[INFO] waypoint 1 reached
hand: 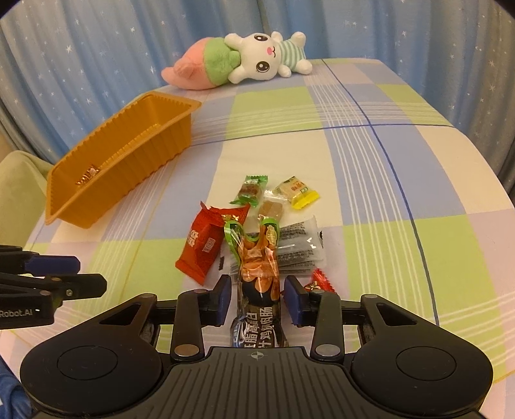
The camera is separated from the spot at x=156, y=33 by 549 mm.
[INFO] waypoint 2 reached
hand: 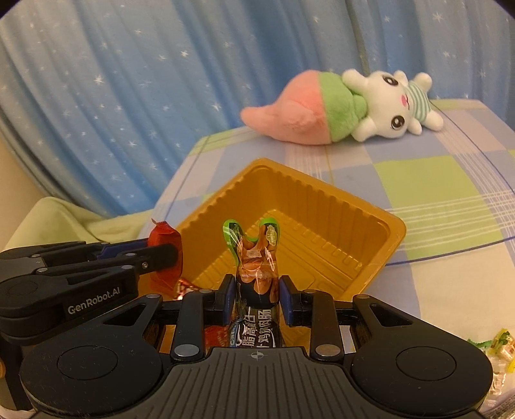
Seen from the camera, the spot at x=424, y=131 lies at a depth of 343 mm.
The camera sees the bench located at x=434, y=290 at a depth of 191 mm.
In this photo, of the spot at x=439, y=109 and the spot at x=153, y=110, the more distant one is the spot at x=153, y=110.
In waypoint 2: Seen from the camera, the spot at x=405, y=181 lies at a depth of 292 mm.
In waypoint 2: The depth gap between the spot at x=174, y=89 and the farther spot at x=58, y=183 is 318 mm.
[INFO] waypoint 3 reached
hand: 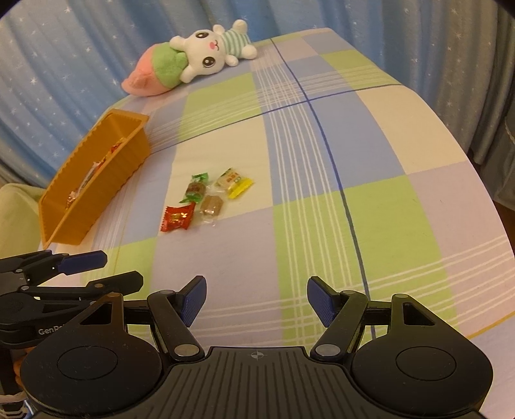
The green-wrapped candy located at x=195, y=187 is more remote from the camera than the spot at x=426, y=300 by 126 mm.
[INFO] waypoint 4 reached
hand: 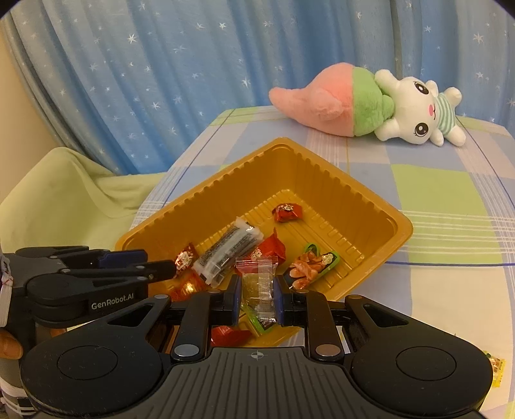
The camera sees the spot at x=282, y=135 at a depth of 453 mm.
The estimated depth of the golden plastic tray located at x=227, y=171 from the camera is 298 mm.
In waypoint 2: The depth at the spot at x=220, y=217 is 304 mm.
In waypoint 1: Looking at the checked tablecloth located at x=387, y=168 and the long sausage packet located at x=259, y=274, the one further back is the checked tablecloth.
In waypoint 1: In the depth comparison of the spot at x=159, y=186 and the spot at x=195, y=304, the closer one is the spot at x=195, y=304.
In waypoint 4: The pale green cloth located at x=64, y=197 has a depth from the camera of 847 mm.
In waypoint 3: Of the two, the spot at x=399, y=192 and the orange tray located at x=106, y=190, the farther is the orange tray located at x=106, y=190.
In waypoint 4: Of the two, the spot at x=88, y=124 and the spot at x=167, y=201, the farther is the spot at x=88, y=124.
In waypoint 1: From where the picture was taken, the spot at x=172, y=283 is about 211 mm away.
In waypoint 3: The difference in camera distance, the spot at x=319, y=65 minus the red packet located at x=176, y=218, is 111 mm.
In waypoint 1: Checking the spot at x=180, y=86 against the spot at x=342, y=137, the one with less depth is the spot at x=342, y=137.
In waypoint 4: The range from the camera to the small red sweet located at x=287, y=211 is 293 mm.
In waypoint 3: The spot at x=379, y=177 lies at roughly 224 mm from the camera.
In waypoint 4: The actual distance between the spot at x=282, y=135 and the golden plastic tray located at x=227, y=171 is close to 207 mm.
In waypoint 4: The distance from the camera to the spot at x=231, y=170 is 297 mm.
